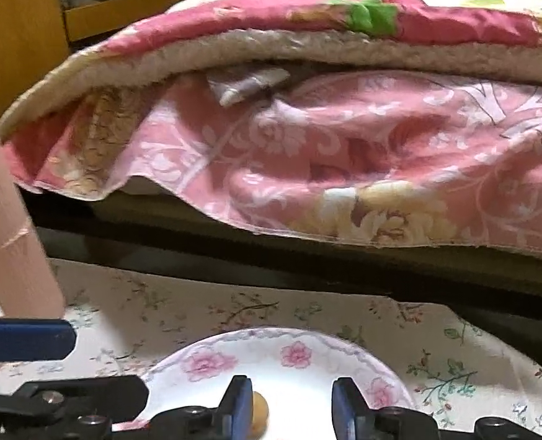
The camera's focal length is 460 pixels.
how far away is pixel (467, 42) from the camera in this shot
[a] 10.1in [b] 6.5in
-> a
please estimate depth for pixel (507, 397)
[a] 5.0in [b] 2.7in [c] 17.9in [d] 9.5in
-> d
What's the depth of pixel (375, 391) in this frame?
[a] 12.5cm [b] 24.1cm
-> b
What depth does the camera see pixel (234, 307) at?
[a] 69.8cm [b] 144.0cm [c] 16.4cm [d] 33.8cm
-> d
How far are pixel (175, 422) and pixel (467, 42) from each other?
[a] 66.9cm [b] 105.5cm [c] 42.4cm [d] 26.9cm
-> d
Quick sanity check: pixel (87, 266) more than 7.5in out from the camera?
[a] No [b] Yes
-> b
